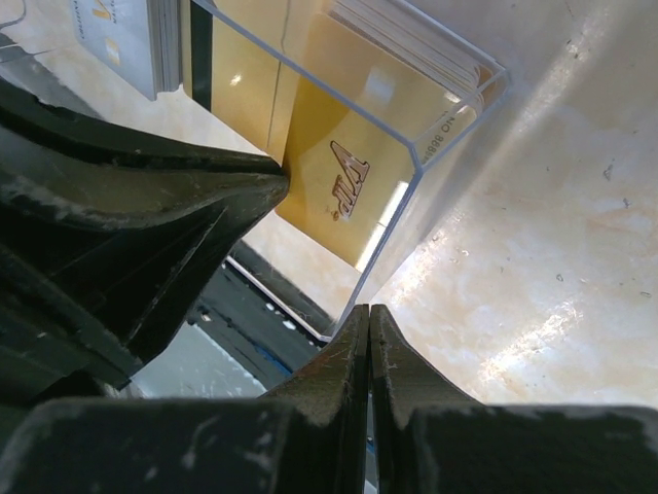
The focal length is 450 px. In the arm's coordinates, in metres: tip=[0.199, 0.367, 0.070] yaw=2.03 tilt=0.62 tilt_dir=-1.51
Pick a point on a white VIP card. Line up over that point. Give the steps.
White VIP card: pixel (111, 21)
Going straight down, the gripper lands at: (445, 232)
Error right in the picture ≈ -0.150 m
Error up in the picture ≈ 0.071 m
Picture right, in the arm's axes = (cos(yaw), sin(yaw)) = (cos(2.03), sin(2.03)) = (-0.443, 0.896)
Picture up, in the arm's axes = (-sin(yaw), cos(yaw)) = (-0.896, -0.443)
Move = error right × picture right + error up × picture up = -0.150 × (-0.443, 0.896) + 0.071 × (-0.896, -0.443) = (0.003, -0.166) m
Target = tip + move = (0.199, 0.367) + (0.003, -0.166) = (0.202, 0.201) m
Distance to move = √(0.003² + (-0.166)²) = 0.166 m
Lined up to begin with (within 0.02 m)? 0.166 ≥ 0.02, so no
